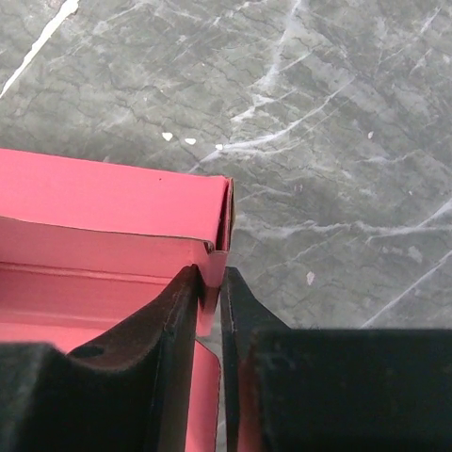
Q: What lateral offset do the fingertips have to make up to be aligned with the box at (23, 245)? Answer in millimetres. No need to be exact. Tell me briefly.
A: Just about 70 millimeters left.
